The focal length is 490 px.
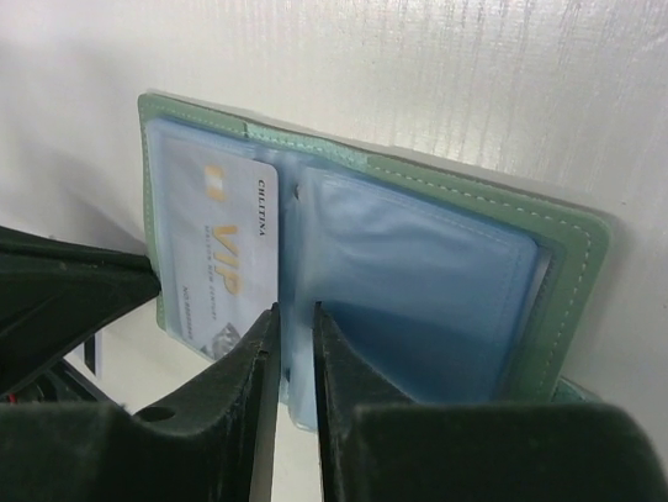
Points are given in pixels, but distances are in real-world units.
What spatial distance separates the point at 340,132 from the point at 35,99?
0.18 m

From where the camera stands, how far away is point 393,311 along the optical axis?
0.13m

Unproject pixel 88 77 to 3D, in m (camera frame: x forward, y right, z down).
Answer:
(0.198, -0.103, -0.073)

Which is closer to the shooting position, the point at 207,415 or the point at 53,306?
the point at 207,415

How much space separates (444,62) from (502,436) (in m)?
0.10

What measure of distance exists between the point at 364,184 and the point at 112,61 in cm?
12.5

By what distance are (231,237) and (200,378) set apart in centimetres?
7.3

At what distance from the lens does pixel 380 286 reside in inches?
5.08

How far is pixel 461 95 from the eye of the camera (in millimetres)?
110

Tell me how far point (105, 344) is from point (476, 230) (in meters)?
0.24

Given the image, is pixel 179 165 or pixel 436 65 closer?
pixel 436 65

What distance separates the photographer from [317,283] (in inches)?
5.63

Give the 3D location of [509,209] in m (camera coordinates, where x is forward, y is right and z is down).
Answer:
(0.108, 0.039, -0.009)

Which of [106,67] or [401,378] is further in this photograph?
[106,67]

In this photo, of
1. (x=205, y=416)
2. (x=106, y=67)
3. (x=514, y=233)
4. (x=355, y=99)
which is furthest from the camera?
(x=106, y=67)

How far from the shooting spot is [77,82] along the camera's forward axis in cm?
20.4

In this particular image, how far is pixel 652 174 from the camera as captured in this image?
0.09m

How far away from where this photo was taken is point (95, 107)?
7.94 inches

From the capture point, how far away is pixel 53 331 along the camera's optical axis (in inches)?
7.64

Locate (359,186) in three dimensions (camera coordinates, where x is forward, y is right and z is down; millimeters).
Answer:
(123, 6, -16)

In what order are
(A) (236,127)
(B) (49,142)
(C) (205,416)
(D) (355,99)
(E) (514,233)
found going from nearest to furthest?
(C) (205,416) → (E) (514,233) → (D) (355,99) → (A) (236,127) → (B) (49,142)

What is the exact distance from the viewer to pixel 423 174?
0.12 metres
